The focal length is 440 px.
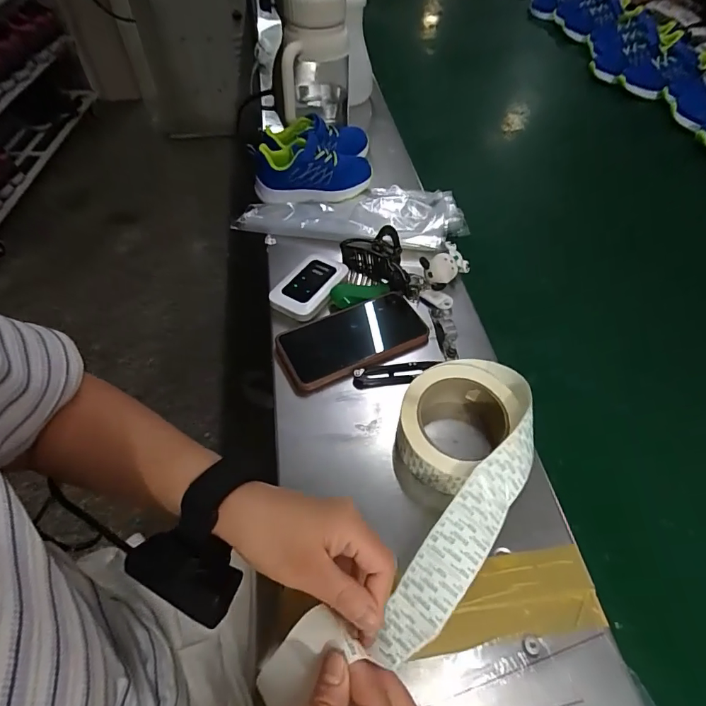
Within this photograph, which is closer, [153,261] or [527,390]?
[527,390]

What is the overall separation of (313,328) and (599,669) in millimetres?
384

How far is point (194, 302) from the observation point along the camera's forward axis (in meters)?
1.498

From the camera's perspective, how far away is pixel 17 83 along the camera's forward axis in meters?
1.651

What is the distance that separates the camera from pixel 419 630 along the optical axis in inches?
11.46

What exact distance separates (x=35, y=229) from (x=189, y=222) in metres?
0.573

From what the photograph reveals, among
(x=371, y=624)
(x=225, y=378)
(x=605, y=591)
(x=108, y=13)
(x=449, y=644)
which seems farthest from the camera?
(x=108, y=13)

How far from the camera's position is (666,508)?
41.9 centimetres

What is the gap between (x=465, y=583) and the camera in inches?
11.91

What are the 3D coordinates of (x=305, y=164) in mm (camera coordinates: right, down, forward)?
(-65, -261, 615)

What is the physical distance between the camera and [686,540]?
400mm

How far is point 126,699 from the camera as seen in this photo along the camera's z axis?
0.866 ft

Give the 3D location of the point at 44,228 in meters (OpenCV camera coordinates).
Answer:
(-1.204, -0.484, 1.734)

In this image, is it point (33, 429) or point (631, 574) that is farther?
point (631, 574)

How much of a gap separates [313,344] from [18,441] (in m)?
0.272

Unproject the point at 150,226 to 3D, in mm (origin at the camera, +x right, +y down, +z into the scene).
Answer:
(-822, -515, 1804)

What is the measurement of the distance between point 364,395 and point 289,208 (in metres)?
0.312

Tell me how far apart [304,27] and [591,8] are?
40.43 inches

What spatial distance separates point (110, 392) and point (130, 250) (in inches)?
63.38

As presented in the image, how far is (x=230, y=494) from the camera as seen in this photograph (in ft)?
0.920

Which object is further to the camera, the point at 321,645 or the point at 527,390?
the point at 527,390

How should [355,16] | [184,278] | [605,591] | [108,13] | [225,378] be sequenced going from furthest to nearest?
[108,13] > [184,278] > [225,378] > [355,16] > [605,591]

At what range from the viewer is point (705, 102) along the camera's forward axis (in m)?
0.857
